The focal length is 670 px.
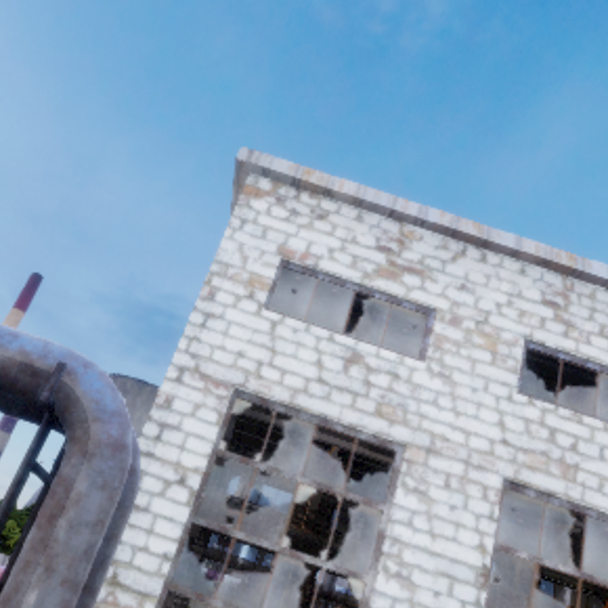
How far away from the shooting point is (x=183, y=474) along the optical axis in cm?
1004

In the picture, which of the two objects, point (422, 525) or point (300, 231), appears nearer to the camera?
point (422, 525)

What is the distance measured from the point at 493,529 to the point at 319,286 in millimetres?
6687

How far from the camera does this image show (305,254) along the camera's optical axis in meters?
12.0

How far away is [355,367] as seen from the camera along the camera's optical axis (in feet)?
36.7

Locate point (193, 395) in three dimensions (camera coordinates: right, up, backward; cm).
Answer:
(-175, -146, -1059)

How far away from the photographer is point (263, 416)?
11.6m

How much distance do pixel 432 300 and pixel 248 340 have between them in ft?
11.1

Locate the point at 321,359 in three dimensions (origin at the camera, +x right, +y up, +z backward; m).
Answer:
(0.29, -0.94, -11.17)

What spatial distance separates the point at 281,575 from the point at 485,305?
61.3ft

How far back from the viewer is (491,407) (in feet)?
36.9

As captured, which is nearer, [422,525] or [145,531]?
[145,531]

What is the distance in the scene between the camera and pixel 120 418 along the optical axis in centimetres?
592

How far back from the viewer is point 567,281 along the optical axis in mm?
12551

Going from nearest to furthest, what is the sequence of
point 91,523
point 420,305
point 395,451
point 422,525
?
point 91,523, point 422,525, point 395,451, point 420,305

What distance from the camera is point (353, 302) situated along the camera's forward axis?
16458 millimetres

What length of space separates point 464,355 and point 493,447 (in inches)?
63.2

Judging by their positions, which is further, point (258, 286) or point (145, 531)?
point (258, 286)

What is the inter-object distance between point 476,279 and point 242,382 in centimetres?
471

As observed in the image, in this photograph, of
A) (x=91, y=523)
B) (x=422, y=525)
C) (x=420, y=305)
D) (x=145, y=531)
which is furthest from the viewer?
(x=420, y=305)

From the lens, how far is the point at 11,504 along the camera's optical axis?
5.66 metres

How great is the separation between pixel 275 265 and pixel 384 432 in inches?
135

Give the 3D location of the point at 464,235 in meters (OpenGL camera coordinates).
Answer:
(2.93, 1.24, -12.42)
